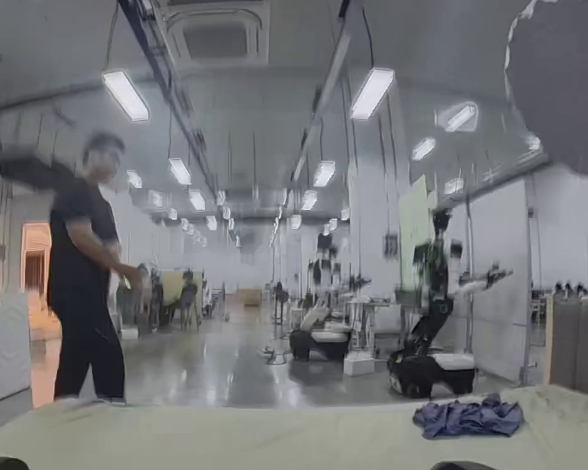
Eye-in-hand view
Which one's nearer, the spot at <7, 125> or the spot at <455, 338>?

The spot at <455, 338>, I think.

Which one's nearer, the spot at <342, 385> or the spot at <19, 305>?

The spot at <19, 305>, I think.

Which one's nearer, the spot at <231, 114> or the spot at <468, 375>?

The spot at <468, 375>, I think.

How far does the spot at <266, 379> lie from the point of view of this shot?

I'd say 10.6 feet.

Could you work out the distance between the spot at <468, 375> and the spot at <231, 114>?

About 24.5 feet, straight-line.

